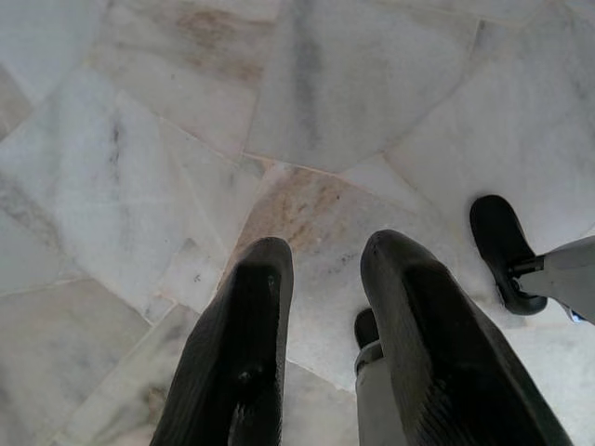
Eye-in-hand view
(1) For this image, determine the depth of the point at (93, 43). Give it in m.
Solution: ~0.711 m
(2) For this image, determine the depth of the point at (476, 72). Give it in m.
Solution: ~0.630 m
(3) For this image, determine the depth of the point at (310, 19). Give it in m.
Solution: ~0.660 m
